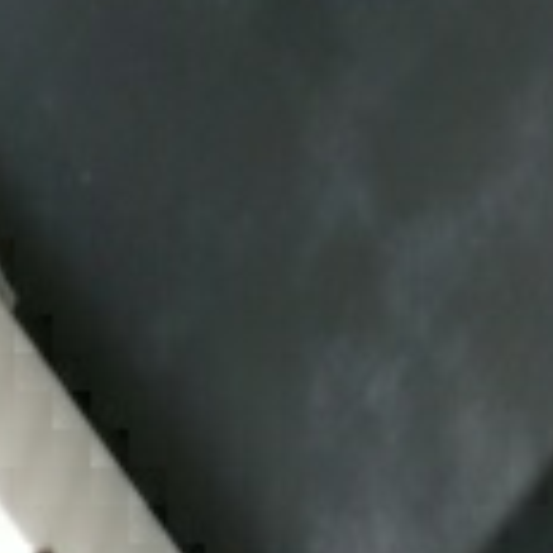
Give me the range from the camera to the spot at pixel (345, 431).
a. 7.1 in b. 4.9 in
a
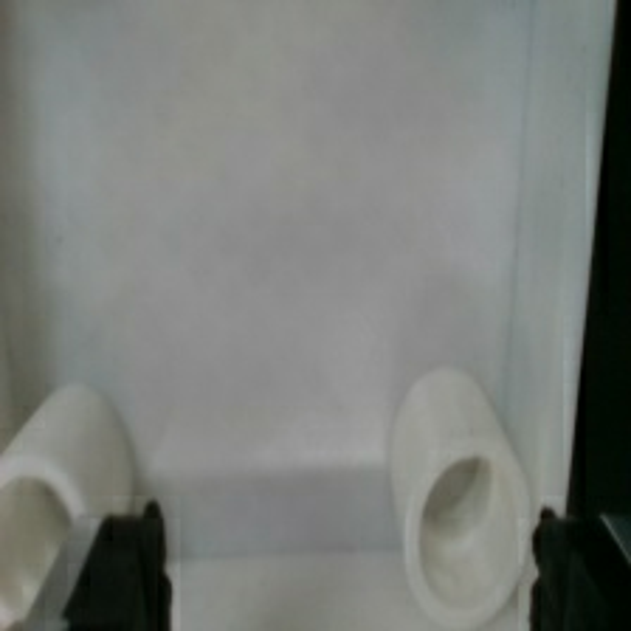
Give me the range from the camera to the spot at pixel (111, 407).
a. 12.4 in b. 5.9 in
b
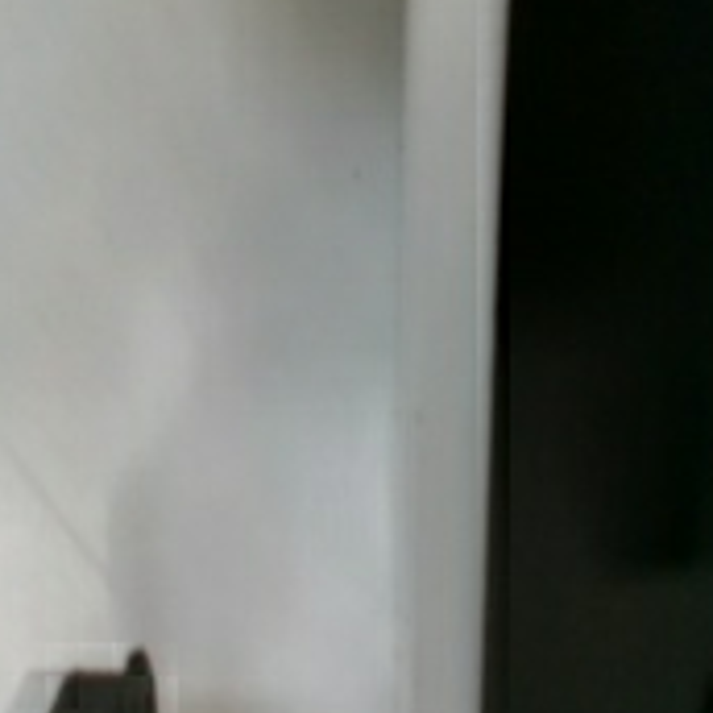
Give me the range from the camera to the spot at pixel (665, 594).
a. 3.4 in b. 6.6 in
a
